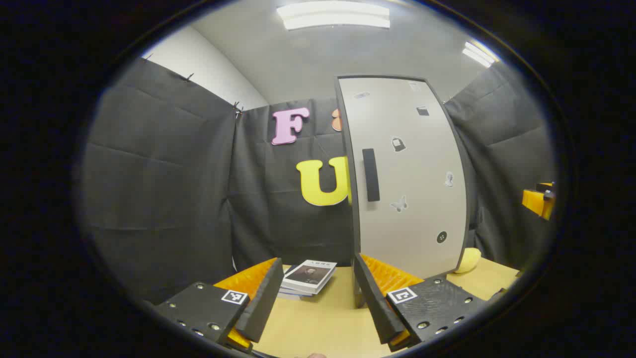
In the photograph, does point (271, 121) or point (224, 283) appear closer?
point (224, 283)

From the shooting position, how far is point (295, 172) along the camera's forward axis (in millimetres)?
1079

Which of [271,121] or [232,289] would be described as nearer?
[232,289]

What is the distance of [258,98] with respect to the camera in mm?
2384

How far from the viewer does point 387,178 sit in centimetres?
40.1

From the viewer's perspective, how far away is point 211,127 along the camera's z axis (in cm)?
93.2

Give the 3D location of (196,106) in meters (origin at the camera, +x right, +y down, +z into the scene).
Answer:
(-0.853, -0.592, 0.756)

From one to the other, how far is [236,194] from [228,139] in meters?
0.510

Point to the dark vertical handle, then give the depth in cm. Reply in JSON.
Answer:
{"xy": [370, 174], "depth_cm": 38.3}

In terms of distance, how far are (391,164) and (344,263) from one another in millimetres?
865

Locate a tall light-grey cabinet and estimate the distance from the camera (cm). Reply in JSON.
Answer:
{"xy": [407, 174], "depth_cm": 39.1}

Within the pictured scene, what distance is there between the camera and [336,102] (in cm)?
118.9

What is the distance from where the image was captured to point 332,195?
1.004 meters

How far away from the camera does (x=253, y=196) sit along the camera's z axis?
1059mm

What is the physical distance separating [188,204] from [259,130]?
2.739ft

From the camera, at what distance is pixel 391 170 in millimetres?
402

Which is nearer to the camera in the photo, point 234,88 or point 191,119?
point 191,119

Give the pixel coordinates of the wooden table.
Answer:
[318,323]

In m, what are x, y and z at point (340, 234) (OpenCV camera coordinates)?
(0.149, 0.395, 0.967)

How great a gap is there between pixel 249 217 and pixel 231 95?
6.084 feet
